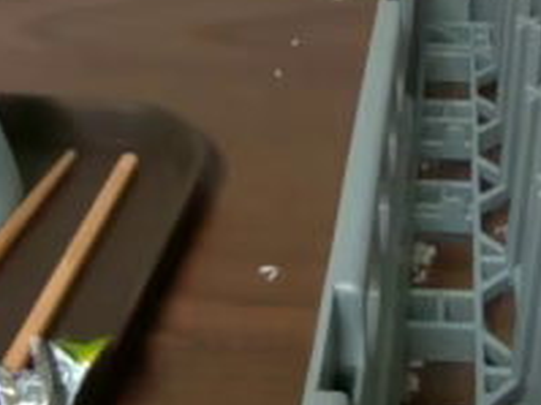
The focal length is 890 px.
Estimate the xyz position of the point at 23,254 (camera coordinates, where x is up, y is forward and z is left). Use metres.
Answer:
(-0.019, 0.374, 0.093)

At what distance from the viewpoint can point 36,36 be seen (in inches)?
21.18

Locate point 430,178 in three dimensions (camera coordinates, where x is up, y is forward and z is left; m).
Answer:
(0.011, 0.388, -0.071)

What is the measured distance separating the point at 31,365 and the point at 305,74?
0.733 ft

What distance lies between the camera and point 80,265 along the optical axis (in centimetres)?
36.1

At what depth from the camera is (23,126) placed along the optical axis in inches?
17.60

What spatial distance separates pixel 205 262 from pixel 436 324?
0.357 ft

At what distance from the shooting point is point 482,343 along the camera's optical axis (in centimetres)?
28.9

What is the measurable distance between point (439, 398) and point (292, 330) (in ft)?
0.217

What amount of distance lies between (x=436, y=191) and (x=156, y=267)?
0.380 feet

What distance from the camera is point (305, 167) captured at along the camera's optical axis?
0.412 metres

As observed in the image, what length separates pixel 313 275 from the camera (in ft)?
1.161

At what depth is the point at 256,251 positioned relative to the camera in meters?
0.369

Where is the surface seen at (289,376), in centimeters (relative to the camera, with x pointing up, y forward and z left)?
(-5.9, 31.5, -0.8)

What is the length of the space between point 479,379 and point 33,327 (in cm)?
15.5

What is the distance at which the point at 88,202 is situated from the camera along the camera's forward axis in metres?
0.398

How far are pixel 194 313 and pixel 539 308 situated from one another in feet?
0.457

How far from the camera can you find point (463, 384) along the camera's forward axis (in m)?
0.289
